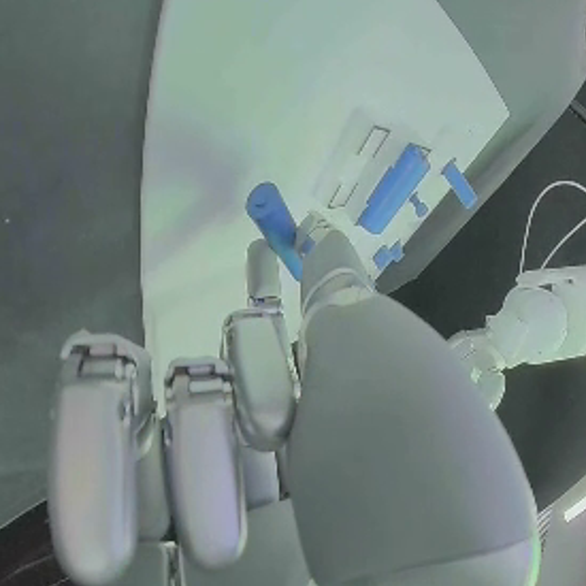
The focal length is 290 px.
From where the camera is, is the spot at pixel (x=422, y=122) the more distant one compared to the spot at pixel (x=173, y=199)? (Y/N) Y.
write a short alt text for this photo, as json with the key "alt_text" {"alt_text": "robot hand holding a blue cylinder over a pale table with other blue parts nearby"}
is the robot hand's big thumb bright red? no, the thumb is grey.
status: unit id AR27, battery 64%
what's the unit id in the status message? it's AR27
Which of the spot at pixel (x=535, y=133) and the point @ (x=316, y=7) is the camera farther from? The spot at pixel (x=535, y=133).
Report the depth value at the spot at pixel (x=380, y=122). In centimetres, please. 16.7 centimeters.
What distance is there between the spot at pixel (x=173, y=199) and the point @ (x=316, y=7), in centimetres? 8.8 centimeters.
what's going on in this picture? a grey robotic hand is gripping a blue cylindrical piece above a pale table, with more blue pieces set out next to it and part of a white robot arm off to the right.
